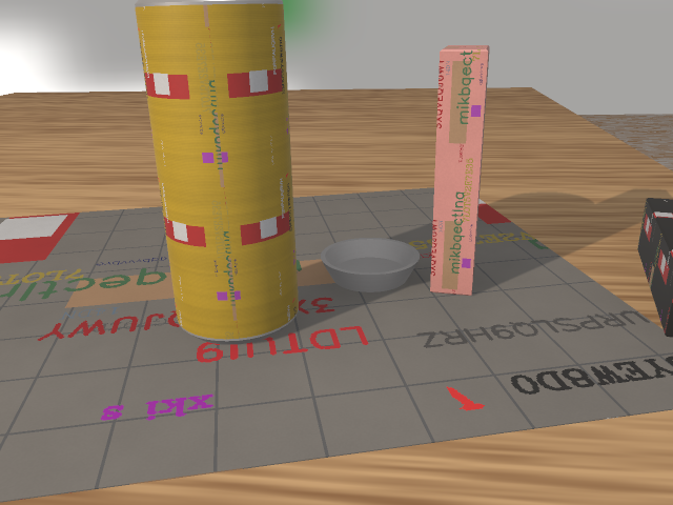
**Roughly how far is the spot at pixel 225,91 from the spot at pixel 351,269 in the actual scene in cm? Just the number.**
12.9

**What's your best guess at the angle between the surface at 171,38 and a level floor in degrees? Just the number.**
90

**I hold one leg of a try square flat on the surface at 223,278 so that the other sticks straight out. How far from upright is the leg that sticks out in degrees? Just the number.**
90

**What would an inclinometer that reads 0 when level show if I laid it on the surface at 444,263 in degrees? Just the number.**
90

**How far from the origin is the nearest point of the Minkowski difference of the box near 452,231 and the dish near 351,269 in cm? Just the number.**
0.7

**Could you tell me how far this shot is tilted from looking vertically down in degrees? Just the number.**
68

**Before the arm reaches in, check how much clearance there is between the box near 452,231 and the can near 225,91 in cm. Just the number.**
6.5

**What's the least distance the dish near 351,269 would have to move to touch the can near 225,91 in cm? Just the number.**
2.3

